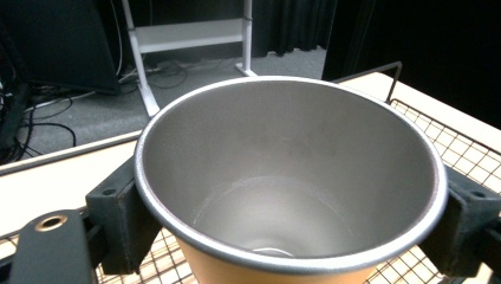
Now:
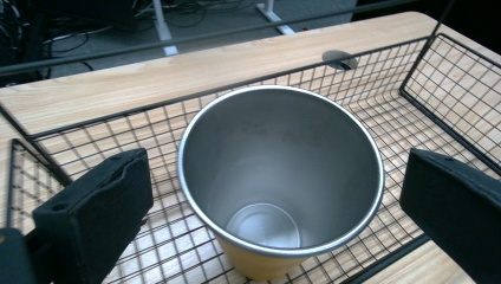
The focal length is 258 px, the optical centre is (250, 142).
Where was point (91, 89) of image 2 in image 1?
[61, 170]
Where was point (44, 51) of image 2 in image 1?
[25, 119]
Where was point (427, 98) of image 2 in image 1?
hidden
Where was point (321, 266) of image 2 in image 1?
out of view
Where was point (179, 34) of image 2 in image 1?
[162, 95]
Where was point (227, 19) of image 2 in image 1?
[208, 79]
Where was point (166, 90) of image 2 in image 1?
hidden
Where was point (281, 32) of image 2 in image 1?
hidden
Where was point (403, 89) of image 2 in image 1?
hidden
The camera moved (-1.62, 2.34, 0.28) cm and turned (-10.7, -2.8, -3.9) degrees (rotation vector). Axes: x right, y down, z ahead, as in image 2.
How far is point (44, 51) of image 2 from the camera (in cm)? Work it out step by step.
Same point in image 1: (25, 119)
Lens distortion: small
With the camera's turn undone = (25, 119) rotated by (10.7, 2.8, 3.9) degrees = (42, 56)
Shift in y = 56 - 51 = 5 px, too small to triangulate
Depth by eye: about 136.3 cm
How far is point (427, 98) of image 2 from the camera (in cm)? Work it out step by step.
Same point in image 1: hidden, so can't triangulate
Depth by eye: about 31.6 cm
